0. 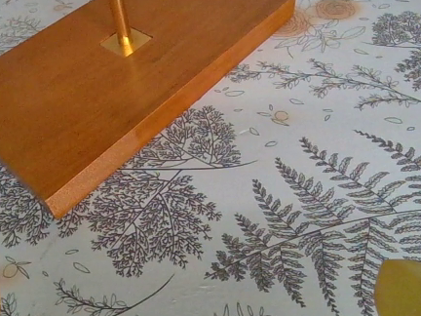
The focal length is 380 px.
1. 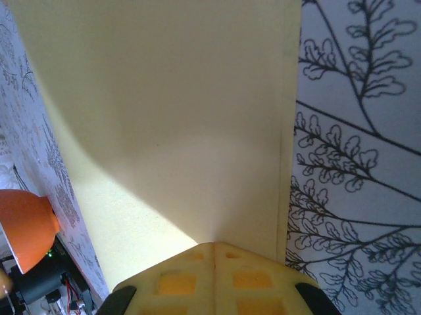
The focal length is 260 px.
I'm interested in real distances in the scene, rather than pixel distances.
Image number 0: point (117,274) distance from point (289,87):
0.144 metres
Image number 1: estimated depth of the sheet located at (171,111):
0.084 metres
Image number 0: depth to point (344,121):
0.213 metres
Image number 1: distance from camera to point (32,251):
0.316 metres
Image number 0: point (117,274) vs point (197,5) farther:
point (197,5)
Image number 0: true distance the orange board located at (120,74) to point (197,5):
0.083 metres
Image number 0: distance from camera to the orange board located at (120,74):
0.219 metres
